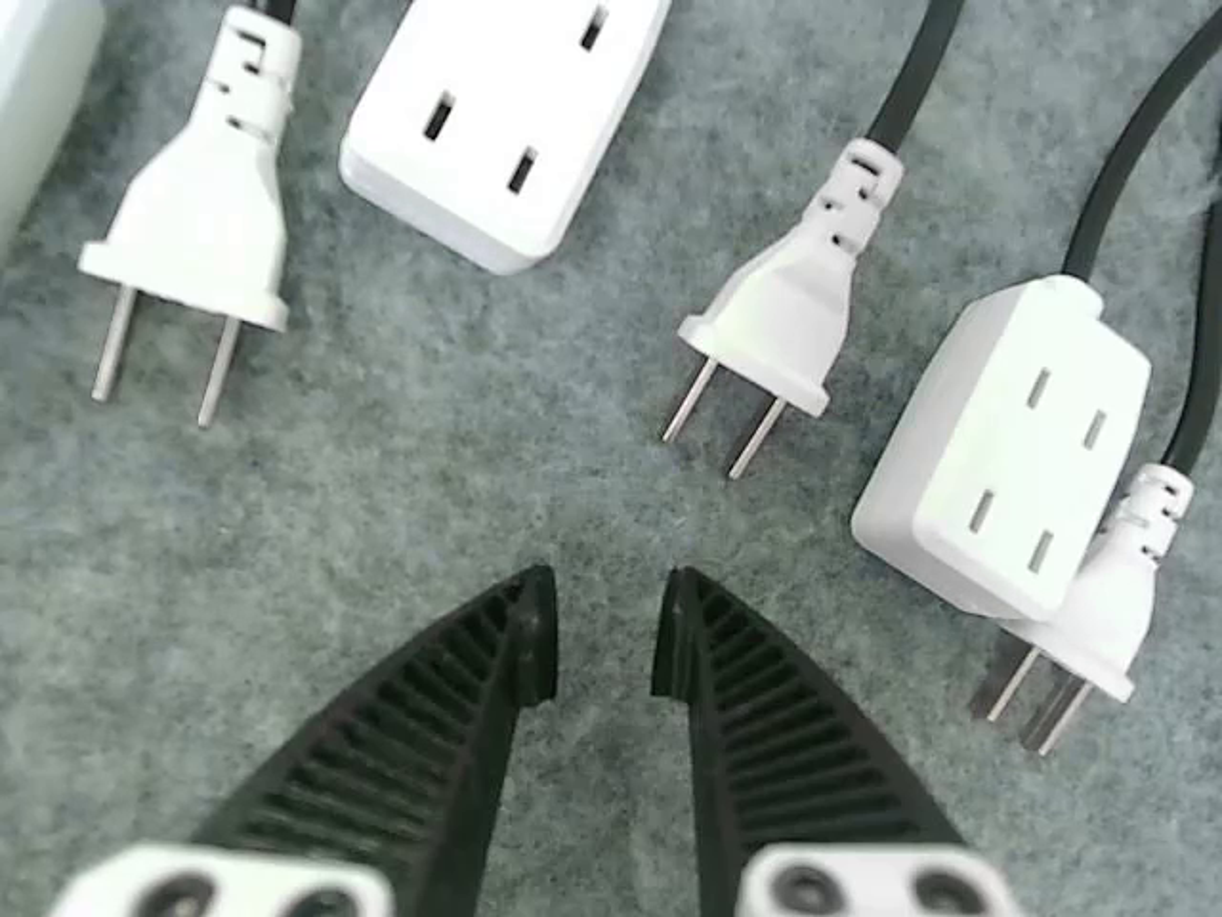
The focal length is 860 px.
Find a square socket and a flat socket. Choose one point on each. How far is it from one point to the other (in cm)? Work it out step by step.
Square socket: at (1003, 449), depth ≈ 14.0 cm
Flat socket: at (508, 125), depth ≈ 12.8 cm
Offset across the image ≈ 9.2 cm
Depth offset = 14.0 − 12.8 = 1.2 cm
Straight-line distance = √(offset across the image² + depth offset²) = √(9.2² + 1.2²) = 9.3 cm
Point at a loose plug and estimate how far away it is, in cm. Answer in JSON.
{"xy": [774, 325], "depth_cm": 13.6}
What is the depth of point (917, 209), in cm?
15.9
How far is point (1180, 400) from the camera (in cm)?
17.2
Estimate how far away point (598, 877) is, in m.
0.141
